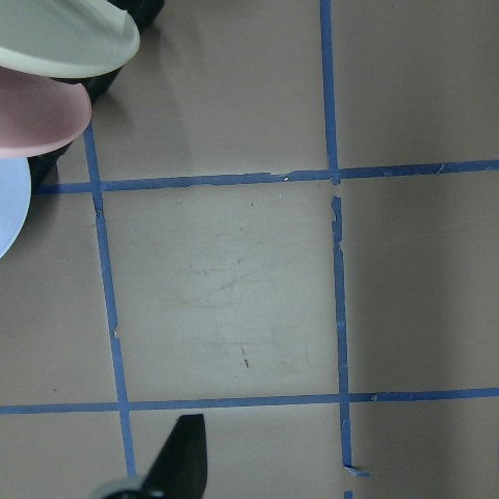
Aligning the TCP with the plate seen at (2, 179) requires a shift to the left.
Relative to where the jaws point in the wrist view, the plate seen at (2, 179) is 4 inches up.
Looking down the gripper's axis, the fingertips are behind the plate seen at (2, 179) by 12 inches.
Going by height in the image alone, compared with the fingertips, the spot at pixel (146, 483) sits lower.
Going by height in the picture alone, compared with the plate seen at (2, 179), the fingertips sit lower.
